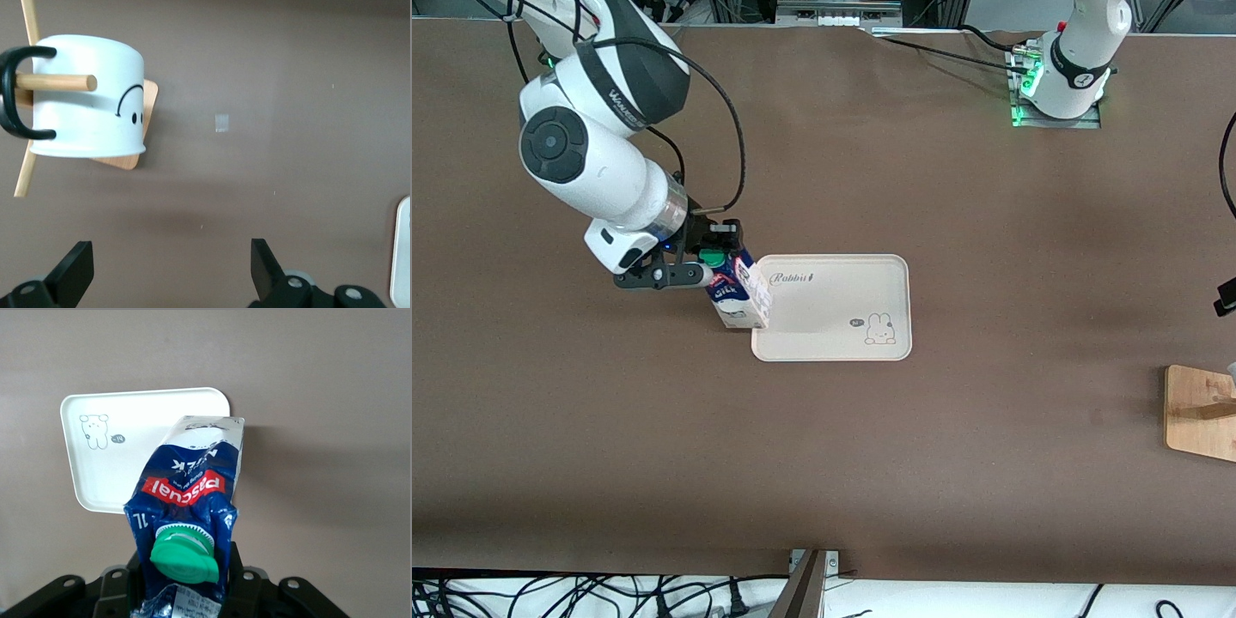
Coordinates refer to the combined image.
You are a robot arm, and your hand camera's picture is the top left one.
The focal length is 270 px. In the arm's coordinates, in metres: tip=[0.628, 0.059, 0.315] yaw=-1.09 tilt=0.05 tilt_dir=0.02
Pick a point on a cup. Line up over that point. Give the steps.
Cup: at (89, 107)
Where the gripper would land: (181, 171)
Offset right in the image ≈ -0.061 m
Offset up in the image ≈ 0.088 m
Image right, in the arm's axes = (cos(yaw), sin(yaw)) = (cos(-1.09), sin(-1.09)) = (0.462, -0.887)
Image up, in the arm's axes = (-sin(yaw), cos(yaw)) = (0.887, 0.462)
Move = offset right · image right + offset up · image up = -0.061 · (0.462, -0.887) + 0.088 · (0.887, 0.462) = (0.050, 0.095) m
New position = tip + move = (0.628, 0.059) + (0.050, 0.095) = (0.678, 0.154) m
Distance to move = √(0.050² + 0.095²) = 0.107 m
Lined up before moving (within 0.02 m)? 0.107 ≥ 0.02, so no
